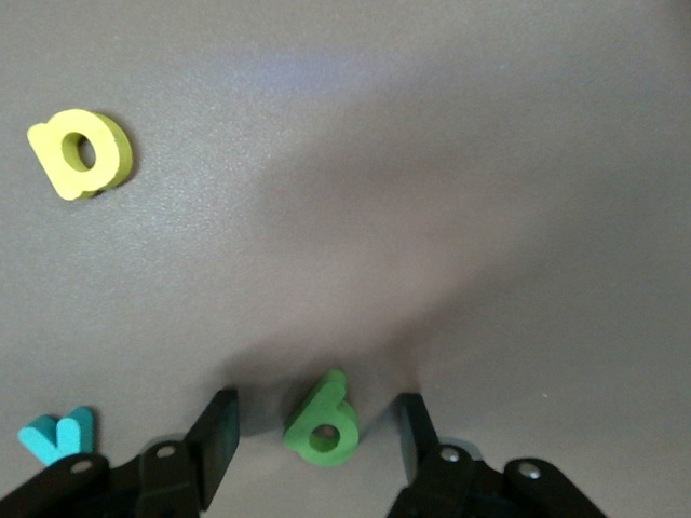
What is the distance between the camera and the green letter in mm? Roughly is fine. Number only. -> 145
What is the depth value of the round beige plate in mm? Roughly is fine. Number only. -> no round beige plate in view
